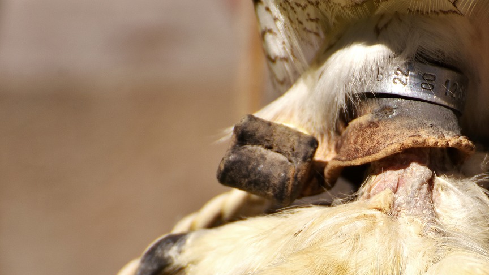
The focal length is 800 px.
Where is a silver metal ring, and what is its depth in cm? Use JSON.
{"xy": [423, 84], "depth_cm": 20.3}
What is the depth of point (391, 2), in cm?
20.2
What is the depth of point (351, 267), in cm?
18.7
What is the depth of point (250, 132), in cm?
20.8
